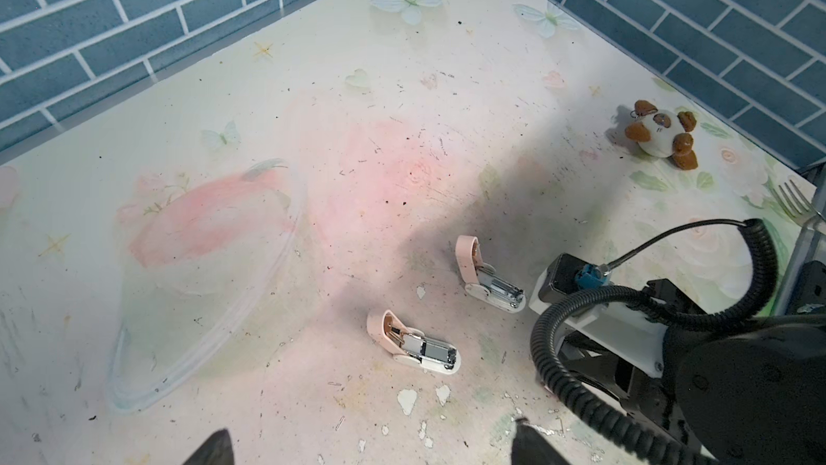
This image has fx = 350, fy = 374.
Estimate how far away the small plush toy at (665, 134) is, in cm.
44.9
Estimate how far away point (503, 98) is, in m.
0.505
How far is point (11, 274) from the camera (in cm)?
33.5
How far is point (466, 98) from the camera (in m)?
0.496
